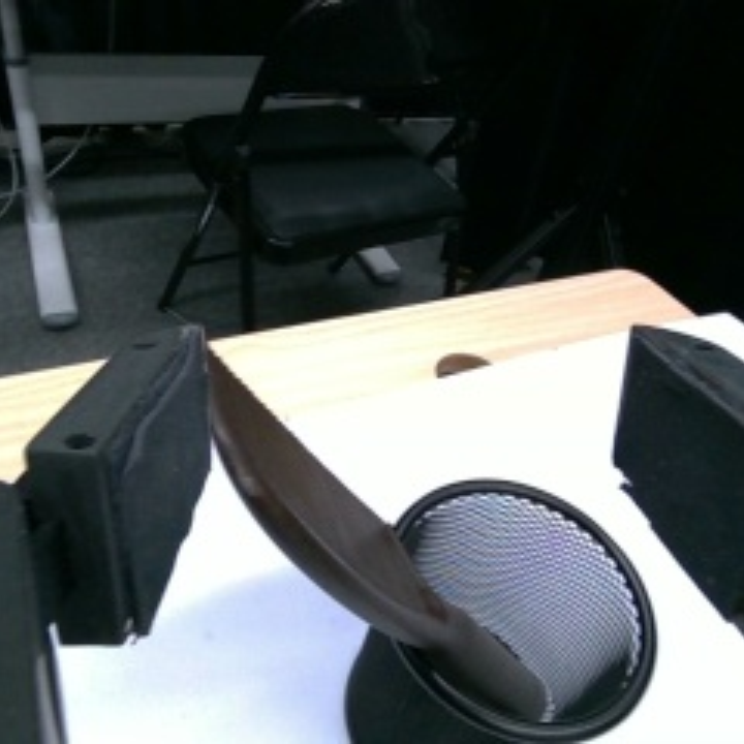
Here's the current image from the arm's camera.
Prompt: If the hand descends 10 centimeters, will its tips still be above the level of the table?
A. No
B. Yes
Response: B

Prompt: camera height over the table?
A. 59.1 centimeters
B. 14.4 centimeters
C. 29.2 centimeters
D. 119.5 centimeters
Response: C

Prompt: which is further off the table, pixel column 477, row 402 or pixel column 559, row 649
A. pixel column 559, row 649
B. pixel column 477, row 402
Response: A

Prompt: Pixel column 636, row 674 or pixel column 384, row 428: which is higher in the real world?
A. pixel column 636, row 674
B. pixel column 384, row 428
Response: A

